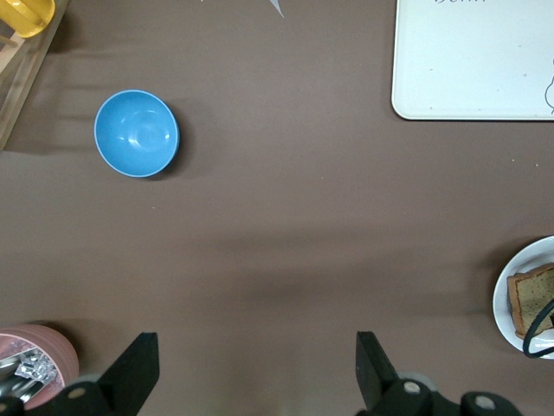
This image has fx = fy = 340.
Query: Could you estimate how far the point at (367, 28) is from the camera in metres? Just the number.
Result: 0.530
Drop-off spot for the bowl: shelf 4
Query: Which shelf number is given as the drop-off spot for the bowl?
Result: Shelf 4
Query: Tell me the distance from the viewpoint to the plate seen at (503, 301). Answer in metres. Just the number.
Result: 0.581
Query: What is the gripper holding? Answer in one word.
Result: Nothing
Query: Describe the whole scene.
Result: A brownish-grey tabletop is seen from above, with a blue bowl toward the upper left and a white dish holding bread at the right edge. A pink container with shiny metallic items is at the lower left, and part of a yellow object and a wooden frame show in the top left corner. A white board with rounded corners is at the top right, and two black gripper fingers reach in from the bottom.
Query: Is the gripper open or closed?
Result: It is open
